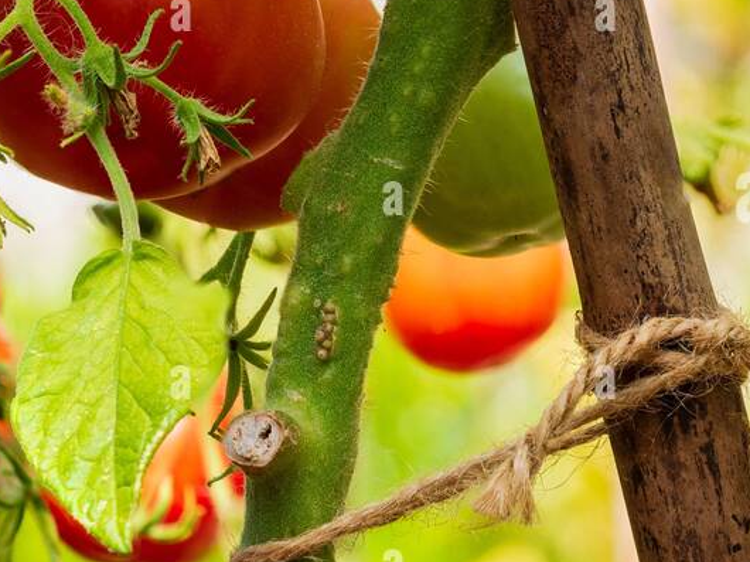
Query: Give me the direct distance from the dark red tomato at <200, 13> to the green unripe tomato at <493, 171>. Roughly is fine.
Result: About 11 centimeters
Query: Depth estimate for the tomato stalk at <371, 136>, please. Roughly is fine.
Result: About 59 centimeters
Query: Please tell me the depth of the spot at <126, 391> as seen from the camera. Roughly is fine.
Result: About 54 centimeters
Query: What depth would a depth sensor at the camera report for the garden twine knot at <585, 421>? Roughly is fine.
Result: About 56 centimeters
Query: What depth would a depth sensor at the camera report for the spot at <303, 418>? Roughly is fine.
Result: About 57 centimeters
Query: distance camera the green unripe tomato at <493, 171>
Roughly is fine.
Result: About 67 centimeters
Query: how far away is the dark red tomato at <200, 13> from the camera in this shot
Roughly is fine.
Result: About 60 centimeters
Query: How far off is the spot at <713, 432> from whoever took this picture? Roughly is fine.
Result: About 57 centimeters
